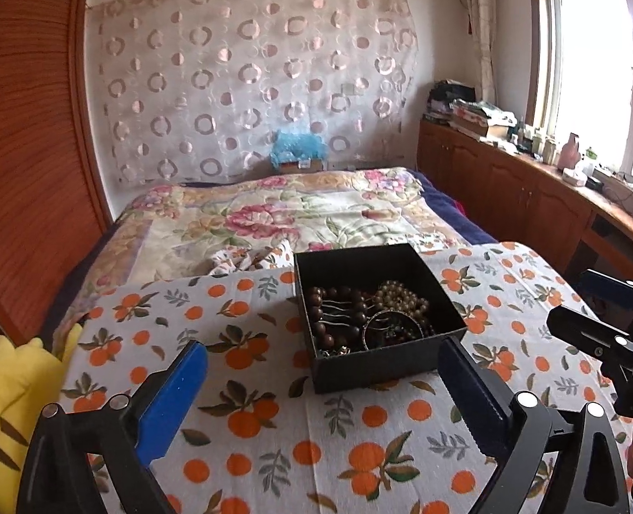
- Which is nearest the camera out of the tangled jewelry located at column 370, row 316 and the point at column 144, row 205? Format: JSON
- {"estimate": "tangled jewelry located at column 370, row 316"}
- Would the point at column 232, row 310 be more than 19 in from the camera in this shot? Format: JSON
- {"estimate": false}
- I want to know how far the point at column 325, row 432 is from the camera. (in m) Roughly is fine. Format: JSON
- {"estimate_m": 0.19}
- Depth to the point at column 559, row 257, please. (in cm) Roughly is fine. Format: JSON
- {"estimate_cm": 100}
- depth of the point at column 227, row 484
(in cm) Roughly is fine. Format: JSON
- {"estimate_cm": 15}
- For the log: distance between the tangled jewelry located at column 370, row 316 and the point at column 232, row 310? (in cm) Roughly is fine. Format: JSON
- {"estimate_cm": 15}
